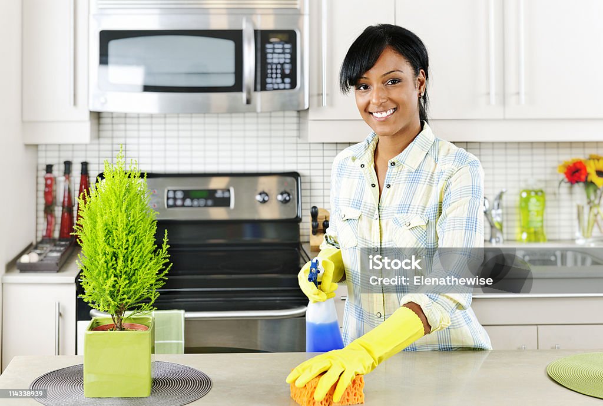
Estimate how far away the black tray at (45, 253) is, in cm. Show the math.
Opposite edges: (17, 268), (74, 238)
Physical span ≈ 23.7 cm
Apparent span = sqrt((74 - 17)^2 + (268 - 238)^2) = 64 px
Focal length ≈ 640 px
Depth = focal length * physical span / apparent span = 640 * 23.7 / 64 = 237.0 cm
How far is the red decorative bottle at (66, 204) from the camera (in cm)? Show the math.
Opposite edges: (70, 161), (65, 239)
Physical span ≈ 32.8 cm
Apparent span = sqrt((70 - 65)^2 + (239 - 161)^2) = 78 px
Depth = focal length * physical span / apparent span = 640 * 32.8 / 78 = 269.1 cm
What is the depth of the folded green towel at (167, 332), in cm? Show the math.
Opposite edges: (169, 310), (169, 354)
Physical span ≈ 14.2 cm
Apparent span = 354 - 310 = 44 px
Depth = focal length * physical span / apparent span = 640 * 14.2 / 44 = 206.5 cm
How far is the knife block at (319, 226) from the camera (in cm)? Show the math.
Opposite edges: (318, 207), (316, 252)
Physical span ≈ 18.9 cm
Apparent span = sqrt((318 - 316)^2 + (252 - 207)^2) = 45 px
Depth = focal length * physical span / apparent span = 640 * 18.9 / 45 = 268.8 cm
